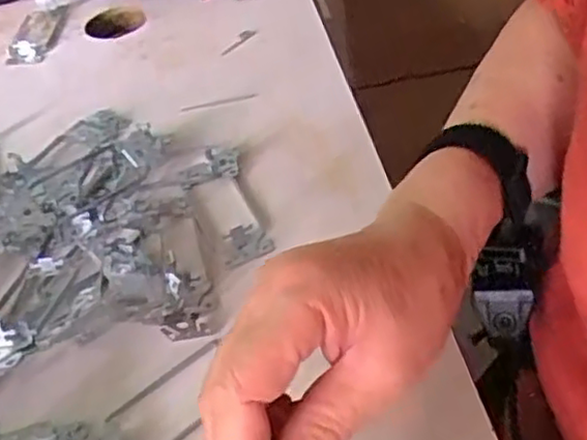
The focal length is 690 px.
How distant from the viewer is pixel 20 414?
14.77 inches

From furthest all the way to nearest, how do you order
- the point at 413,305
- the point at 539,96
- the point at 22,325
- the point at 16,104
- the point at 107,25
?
the point at 107,25
the point at 16,104
the point at 22,325
the point at 539,96
the point at 413,305

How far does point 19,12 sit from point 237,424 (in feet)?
1.857

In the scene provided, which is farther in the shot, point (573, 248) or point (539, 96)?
point (539, 96)

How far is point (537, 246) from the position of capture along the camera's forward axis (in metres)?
0.346

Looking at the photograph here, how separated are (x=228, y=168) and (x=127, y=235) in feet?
0.276

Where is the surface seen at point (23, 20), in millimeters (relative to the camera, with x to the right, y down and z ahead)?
(-258, -192, 671)

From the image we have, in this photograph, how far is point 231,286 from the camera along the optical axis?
0.422 meters

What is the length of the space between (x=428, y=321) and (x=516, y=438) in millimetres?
122

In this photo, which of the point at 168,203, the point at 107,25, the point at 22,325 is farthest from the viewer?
the point at 107,25

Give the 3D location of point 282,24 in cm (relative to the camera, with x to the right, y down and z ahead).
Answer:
(-1.0, -17.2, 59.7)

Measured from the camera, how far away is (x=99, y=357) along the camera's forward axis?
39.7 centimetres

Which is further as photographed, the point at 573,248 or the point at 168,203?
the point at 168,203

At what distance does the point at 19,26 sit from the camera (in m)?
0.673

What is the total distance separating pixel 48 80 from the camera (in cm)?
60.6

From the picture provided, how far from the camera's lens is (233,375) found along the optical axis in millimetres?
249

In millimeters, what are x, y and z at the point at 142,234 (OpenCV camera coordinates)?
(-97, 9, 454)

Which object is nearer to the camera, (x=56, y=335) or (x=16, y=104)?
(x=56, y=335)

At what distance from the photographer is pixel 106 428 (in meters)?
0.368

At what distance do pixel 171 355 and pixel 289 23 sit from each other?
330 mm

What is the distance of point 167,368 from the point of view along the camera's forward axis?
1.254ft

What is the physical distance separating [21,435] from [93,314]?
68 millimetres

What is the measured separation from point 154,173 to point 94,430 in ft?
0.606
